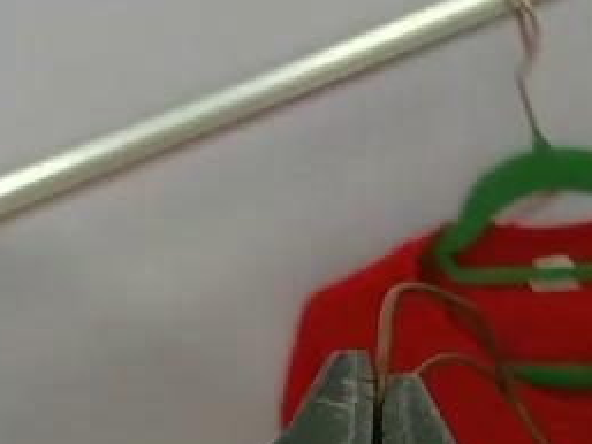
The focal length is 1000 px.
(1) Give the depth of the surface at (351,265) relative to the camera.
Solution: ~62.2cm
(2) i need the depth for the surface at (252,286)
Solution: ~61.3cm
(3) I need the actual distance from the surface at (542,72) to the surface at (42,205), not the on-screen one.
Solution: ~31.3cm
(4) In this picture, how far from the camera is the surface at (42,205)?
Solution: ~41.0cm
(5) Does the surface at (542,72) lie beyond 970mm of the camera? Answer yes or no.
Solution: no
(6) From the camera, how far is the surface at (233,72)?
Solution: ~56.5cm
